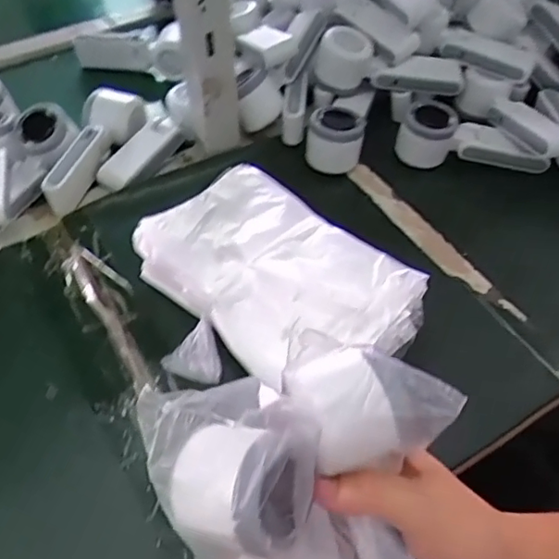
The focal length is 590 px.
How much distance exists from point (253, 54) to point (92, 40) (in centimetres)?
22.9

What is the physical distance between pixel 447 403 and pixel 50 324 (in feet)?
1.257

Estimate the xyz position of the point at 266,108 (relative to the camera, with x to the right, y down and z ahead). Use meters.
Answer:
(-0.015, -0.189, 0.649)

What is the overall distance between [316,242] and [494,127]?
274mm

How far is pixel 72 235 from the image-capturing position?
1.898 ft

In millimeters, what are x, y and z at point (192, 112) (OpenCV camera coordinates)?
(-97, -185, 649)

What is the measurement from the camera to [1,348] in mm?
502

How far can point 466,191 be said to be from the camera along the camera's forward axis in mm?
637

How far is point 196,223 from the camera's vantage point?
52.5 centimetres

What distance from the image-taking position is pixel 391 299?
0.484 metres

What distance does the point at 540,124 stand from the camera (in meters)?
0.634

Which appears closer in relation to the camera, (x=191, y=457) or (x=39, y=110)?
(x=191, y=457)

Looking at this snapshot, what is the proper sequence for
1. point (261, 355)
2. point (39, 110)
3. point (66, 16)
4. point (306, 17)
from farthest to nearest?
point (66, 16) → point (306, 17) → point (39, 110) → point (261, 355)

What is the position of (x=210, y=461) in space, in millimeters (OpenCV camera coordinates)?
(-33, 87, 279)

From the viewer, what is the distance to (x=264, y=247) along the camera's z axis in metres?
0.512

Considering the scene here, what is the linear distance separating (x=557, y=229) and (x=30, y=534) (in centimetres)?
56.2

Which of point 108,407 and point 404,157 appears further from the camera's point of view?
point 404,157

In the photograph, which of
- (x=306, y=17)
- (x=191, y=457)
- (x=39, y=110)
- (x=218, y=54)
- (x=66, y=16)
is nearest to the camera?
(x=191, y=457)

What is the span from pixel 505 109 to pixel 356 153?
0.175m

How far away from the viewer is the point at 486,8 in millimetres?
687

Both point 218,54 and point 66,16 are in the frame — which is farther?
point 66,16

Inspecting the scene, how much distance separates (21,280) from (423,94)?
46.8cm

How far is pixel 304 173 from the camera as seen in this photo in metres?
0.640
